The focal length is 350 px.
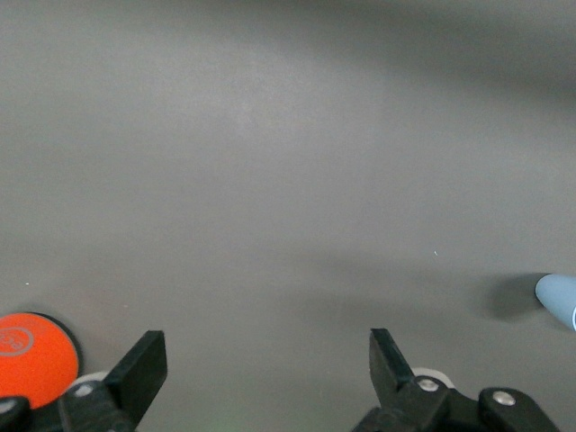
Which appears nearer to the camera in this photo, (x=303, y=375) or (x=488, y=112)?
(x=488, y=112)

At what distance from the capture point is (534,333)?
0.59 meters

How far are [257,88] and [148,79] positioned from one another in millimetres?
177

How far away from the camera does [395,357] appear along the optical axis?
0.402 feet

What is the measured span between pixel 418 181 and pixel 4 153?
2.292ft

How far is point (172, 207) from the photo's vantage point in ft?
1.94

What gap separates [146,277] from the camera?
24.24 inches

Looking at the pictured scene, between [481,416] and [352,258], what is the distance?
19.45 inches

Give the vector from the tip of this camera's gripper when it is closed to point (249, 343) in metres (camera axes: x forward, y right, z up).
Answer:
(0.460, -0.063, -0.159)

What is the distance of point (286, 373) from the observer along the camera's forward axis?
2.068 feet

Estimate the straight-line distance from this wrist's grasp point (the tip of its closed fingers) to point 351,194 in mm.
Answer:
433

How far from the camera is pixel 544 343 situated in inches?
23.36

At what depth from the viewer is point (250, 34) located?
53.8cm

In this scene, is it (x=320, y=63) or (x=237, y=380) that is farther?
(x=237, y=380)

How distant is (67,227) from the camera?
0.61 metres

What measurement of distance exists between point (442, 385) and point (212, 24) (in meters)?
0.58

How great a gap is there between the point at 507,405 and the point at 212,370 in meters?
0.62

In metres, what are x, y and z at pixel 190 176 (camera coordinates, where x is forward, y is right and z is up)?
(0.581, -0.168, 0.072)

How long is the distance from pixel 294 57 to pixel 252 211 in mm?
254

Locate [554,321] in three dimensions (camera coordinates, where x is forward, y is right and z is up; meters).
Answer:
(0.587, 0.448, -0.173)

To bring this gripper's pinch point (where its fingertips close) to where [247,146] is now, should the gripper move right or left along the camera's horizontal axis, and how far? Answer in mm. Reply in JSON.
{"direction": "left", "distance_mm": 59}

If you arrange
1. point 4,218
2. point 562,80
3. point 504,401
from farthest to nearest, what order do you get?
point 4,218, point 562,80, point 504,401

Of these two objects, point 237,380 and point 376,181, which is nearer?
point 376,181

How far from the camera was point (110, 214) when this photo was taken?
60.0 cm

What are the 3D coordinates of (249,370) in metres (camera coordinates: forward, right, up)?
(0.634, -0.075, -0.274)

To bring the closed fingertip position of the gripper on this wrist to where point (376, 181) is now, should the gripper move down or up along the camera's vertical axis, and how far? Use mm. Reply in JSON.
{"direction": "up", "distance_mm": 125}

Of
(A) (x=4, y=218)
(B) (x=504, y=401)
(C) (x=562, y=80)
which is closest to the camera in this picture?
(B) (x=504, y=401)
